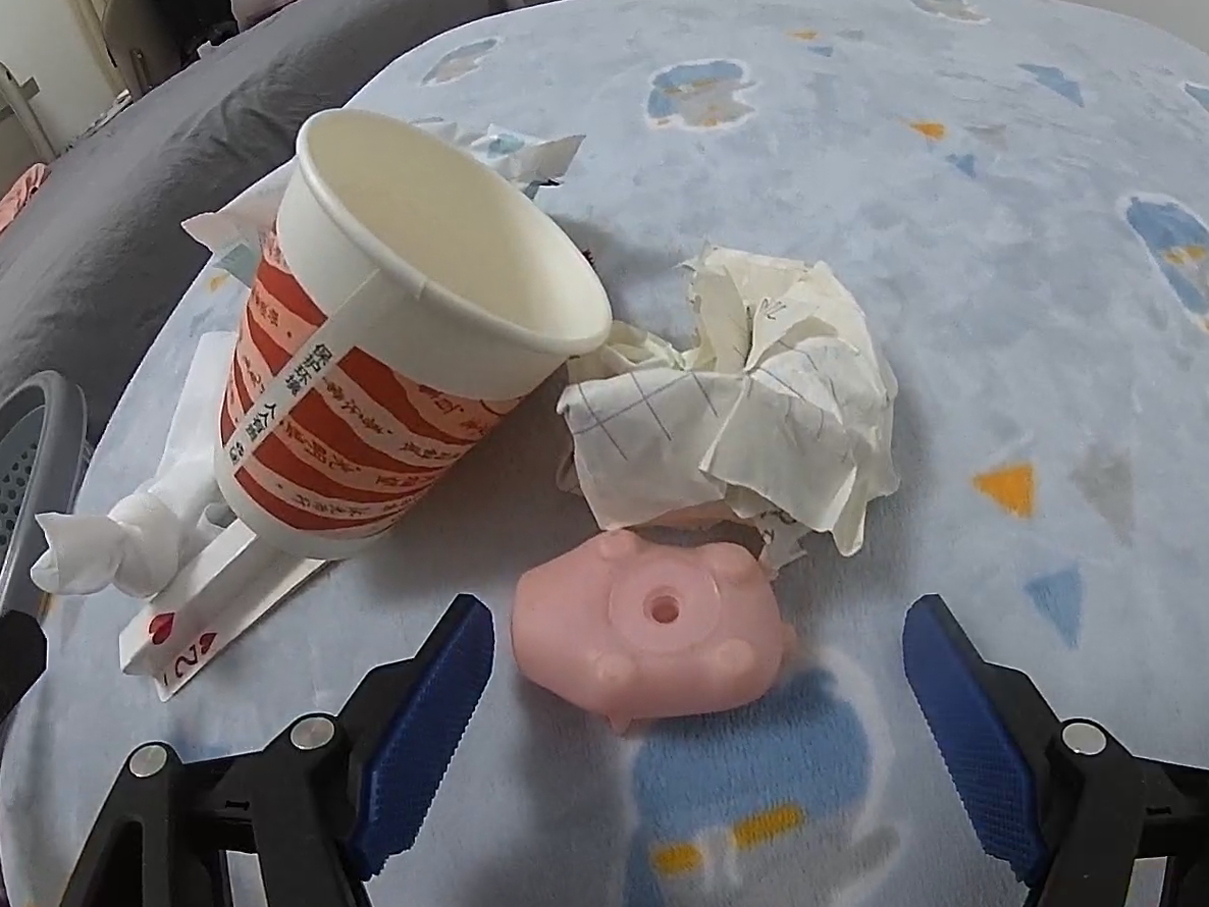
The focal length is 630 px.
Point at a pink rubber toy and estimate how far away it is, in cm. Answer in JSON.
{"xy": [632, 628], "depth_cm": 9.9}
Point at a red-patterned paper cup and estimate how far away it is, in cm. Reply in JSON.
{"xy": [417, 297], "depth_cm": 8.1}
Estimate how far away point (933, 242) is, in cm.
18.3
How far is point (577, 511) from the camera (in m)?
0.145
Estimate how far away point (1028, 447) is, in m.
0.139
